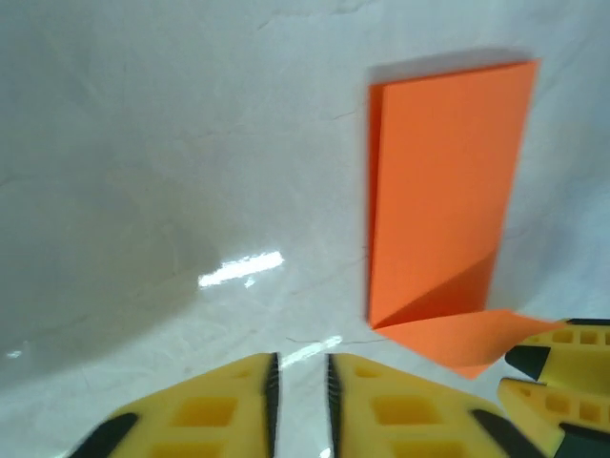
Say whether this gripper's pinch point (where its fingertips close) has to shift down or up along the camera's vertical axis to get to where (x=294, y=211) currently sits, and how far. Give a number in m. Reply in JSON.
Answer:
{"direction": "up", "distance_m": 0.041}

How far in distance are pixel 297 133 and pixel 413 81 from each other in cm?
4.7

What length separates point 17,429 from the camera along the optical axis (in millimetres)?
86

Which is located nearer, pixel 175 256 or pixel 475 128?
pixel 175 256

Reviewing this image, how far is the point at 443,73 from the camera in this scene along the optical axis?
0.13m

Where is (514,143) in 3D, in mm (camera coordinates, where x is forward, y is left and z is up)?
(169, -97, 39)

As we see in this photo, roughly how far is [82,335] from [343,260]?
8.2 centimetres

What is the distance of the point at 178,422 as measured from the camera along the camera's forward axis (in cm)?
6.3

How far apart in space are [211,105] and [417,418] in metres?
0.08

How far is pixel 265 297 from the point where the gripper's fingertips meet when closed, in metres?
0.03

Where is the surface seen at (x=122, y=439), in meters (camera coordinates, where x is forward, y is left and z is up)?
(0.056, 0.027, -0.031)

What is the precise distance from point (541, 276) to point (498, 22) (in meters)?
0.19

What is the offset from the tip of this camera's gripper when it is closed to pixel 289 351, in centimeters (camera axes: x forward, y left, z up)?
(3.9, 0.4, -0.8)

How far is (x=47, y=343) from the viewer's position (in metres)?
0.08

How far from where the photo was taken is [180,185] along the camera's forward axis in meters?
0.09

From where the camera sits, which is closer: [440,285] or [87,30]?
[87,30]

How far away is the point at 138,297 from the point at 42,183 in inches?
1.34

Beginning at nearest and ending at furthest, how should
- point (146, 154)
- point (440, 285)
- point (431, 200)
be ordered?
point (146, 154) < point (431, 200) < point (440, 285)

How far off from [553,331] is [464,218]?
0.341 ft

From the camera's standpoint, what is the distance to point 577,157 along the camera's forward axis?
22.2cm

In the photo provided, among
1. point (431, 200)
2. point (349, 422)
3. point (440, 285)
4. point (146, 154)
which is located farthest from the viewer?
point (440, 285)

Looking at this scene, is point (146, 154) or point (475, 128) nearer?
point (146, 154)

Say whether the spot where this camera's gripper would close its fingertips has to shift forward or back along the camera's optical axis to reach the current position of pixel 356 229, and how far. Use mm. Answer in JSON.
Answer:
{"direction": "forward", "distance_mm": 38}

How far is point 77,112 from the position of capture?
7.2cm

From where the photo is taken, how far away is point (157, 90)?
0.08m

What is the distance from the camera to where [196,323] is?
0.10m

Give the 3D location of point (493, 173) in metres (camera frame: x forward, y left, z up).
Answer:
(0.167, -0.087, 0.026)
